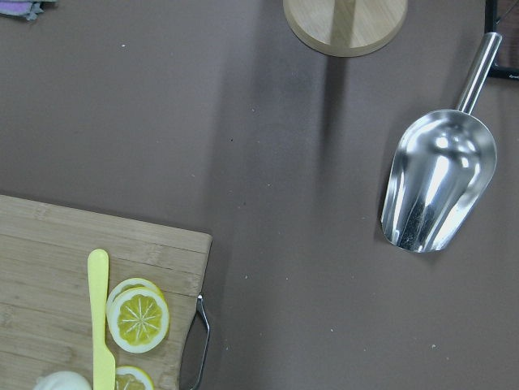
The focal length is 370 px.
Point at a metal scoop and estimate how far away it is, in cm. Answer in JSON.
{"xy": [443, 162], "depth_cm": 38.9}
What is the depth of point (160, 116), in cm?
44.1
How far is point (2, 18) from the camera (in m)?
0.48
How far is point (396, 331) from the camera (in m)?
0.38
